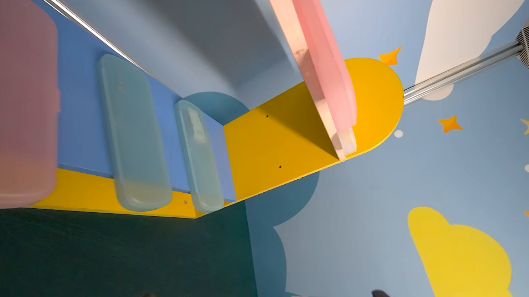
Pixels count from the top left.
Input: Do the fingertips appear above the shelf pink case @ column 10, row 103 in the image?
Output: no
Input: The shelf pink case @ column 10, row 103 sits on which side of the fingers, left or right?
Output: left
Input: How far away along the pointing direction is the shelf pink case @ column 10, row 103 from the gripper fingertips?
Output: 13 centimeters
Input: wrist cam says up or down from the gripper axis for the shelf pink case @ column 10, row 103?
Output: up
